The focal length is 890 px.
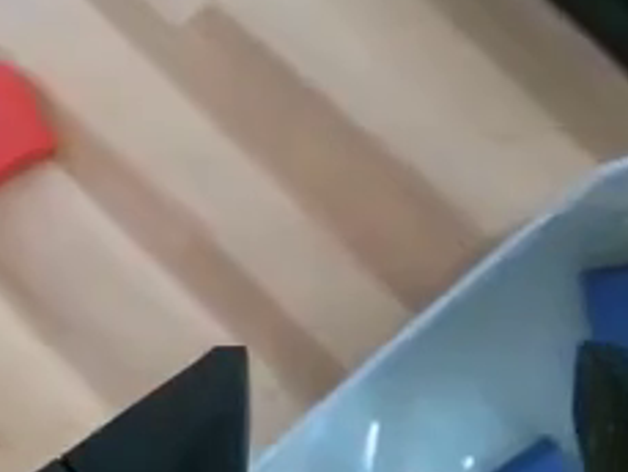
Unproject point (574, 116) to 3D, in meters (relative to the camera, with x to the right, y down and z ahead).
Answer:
(0.081, -0.037, 0.274)

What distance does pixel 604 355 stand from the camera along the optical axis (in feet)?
0.33

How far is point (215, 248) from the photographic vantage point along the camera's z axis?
0.28 m

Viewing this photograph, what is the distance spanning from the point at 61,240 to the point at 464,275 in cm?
12.8

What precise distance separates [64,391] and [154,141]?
0.09 m

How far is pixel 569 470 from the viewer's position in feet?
0.86

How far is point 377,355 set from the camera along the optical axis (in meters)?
0.28

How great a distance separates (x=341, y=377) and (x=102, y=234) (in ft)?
0.29

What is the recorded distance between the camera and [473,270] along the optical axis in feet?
0.90

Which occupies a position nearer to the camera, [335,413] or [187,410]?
[187,410]

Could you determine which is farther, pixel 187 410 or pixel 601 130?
pixel 601 130

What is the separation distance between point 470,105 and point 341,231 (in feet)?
0.18

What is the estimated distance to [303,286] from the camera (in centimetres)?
28.1

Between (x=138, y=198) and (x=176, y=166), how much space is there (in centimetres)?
1.6

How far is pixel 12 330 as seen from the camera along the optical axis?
0.943 feet

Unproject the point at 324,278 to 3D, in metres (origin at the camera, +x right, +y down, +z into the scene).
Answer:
(0.004, 0.013, 0.281)

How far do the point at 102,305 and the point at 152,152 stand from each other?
51 millimetres

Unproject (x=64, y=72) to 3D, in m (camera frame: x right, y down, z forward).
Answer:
(-0.079, -0.052, 0.285)

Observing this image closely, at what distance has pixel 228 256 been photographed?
283 mm

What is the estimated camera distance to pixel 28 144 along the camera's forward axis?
0.890ft

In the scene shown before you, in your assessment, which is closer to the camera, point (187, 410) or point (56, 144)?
point (187, 410)
